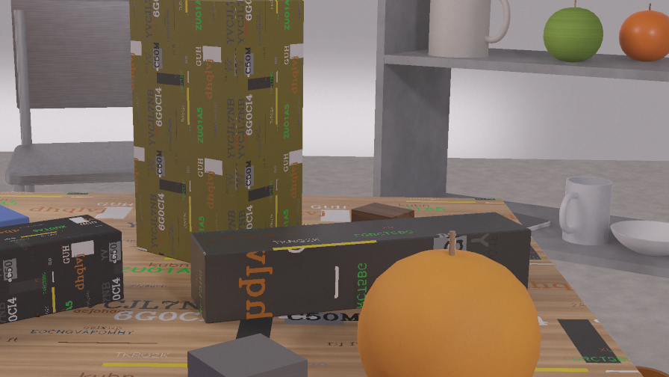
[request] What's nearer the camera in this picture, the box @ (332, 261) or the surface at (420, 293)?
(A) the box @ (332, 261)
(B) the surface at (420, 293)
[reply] (B)
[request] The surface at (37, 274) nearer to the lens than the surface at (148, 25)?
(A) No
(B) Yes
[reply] (B)
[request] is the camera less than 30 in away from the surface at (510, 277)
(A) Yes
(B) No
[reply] (A)
